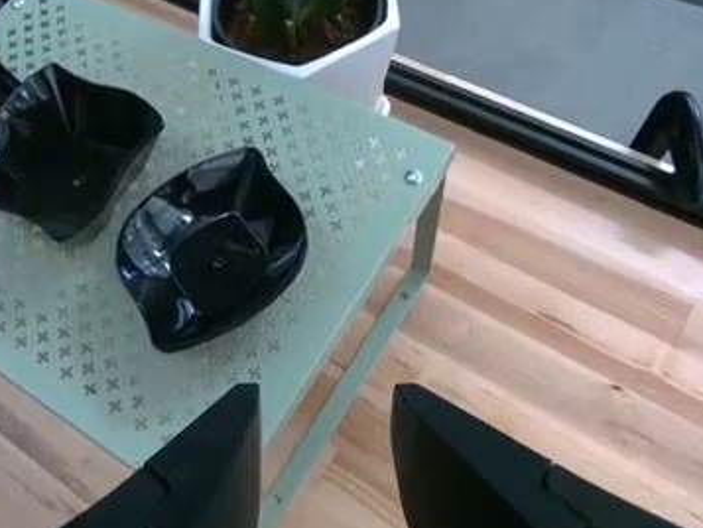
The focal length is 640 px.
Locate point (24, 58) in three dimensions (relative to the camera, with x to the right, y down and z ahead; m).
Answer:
(-0.211, -0.134, 0.394)

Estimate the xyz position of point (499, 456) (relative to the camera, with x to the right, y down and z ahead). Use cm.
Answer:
(1.7, 2.3, 7.8)

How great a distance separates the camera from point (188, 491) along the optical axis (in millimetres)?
65

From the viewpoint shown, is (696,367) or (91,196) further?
(696,367)

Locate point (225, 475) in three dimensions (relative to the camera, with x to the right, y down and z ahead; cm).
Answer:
(-1.4, 2.4, 6.9)

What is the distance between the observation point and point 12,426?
17.04 inches

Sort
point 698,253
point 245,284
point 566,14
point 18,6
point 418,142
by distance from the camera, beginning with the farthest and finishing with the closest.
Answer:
point 566,14 → point 698,253 → point 18,6 → point 418,142 → point 245,284

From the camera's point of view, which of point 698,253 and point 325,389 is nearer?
point 325,389

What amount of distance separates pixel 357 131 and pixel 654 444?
0.914ft

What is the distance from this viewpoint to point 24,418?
0.436m

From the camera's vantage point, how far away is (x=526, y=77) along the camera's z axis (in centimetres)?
169.2

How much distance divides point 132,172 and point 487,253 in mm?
276

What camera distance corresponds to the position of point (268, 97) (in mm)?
373

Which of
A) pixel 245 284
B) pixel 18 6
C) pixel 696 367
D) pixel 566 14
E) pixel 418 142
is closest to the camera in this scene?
pixel 245 284

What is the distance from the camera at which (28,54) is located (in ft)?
1.303

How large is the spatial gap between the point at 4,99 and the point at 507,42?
5.211ft

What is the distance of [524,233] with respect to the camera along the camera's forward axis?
0.501 meters

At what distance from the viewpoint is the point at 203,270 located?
29.3 cm

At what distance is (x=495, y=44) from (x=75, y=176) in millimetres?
1585

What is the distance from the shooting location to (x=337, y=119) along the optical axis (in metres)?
0.364

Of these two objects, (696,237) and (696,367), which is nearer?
(696,367)

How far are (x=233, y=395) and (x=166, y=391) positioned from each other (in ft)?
0.689

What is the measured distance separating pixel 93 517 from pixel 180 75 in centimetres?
36.2
